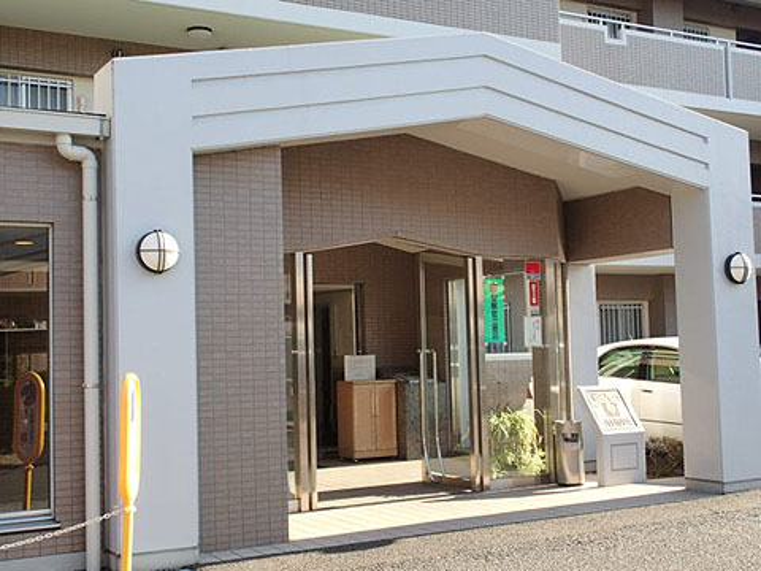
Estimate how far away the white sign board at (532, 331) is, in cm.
1016.7
